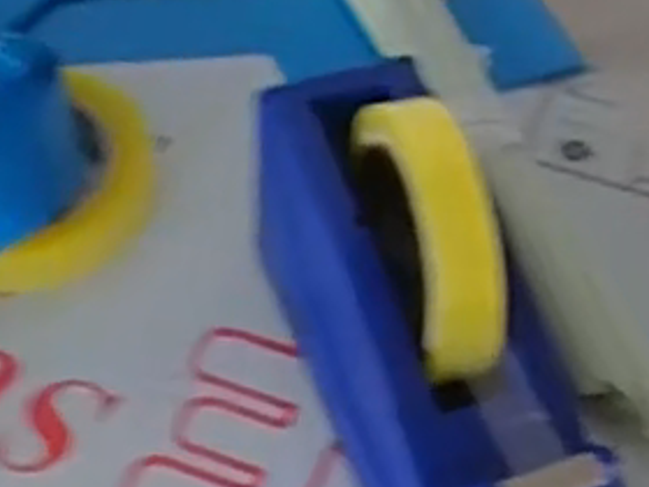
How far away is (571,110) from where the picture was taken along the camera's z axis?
0.660 meters

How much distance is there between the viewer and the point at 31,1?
69.7cm

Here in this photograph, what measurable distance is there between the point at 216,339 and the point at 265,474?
6.8 centimetres

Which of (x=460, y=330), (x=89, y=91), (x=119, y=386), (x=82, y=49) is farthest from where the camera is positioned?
(x=82, y=49)

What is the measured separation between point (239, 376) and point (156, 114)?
0.154m

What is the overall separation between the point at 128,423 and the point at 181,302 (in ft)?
0.201

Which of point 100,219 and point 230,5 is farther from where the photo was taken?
point 230,5

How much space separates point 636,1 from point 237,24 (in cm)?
83.3

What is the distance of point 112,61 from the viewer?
68.2cm

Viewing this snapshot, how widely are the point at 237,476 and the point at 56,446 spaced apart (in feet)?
0.230

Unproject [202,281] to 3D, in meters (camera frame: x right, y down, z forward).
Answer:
(-0.051, 0.016, 0.589)

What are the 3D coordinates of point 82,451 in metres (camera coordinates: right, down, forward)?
(-0.092, 0.079, 0.536)

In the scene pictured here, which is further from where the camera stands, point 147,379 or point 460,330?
point 147,379

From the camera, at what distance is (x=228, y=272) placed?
59.4cm

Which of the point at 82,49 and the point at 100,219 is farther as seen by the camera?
the point at 82,49

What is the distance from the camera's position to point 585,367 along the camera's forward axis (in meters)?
0.541

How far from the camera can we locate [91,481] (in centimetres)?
52.8

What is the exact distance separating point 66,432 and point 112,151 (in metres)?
0.131

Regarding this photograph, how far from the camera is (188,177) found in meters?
0.621

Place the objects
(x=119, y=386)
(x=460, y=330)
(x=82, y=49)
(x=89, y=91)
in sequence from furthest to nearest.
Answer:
(x=82, y=49) → (x=89, y=91) → (x=119, y=386) → (x=460, y=330)

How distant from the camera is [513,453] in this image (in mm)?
429

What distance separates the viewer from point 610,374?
1.774ft

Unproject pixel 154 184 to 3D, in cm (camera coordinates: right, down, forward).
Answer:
(-7.3, -2.5, 61.2)
